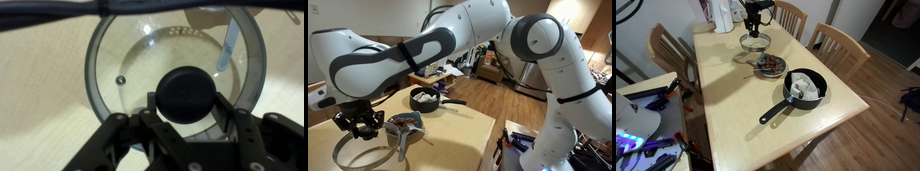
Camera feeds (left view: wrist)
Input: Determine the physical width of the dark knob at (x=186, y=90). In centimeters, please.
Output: Around 5.3 centimeters.
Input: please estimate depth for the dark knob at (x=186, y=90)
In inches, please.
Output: Around 5.9 inches.
